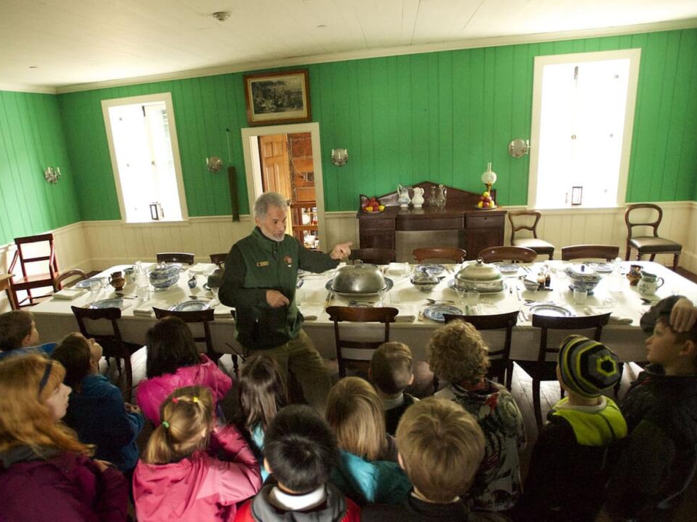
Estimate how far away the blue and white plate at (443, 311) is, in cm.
299.8
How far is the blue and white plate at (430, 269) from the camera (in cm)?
391.7
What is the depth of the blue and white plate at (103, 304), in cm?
371.1
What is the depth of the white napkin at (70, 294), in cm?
400.8
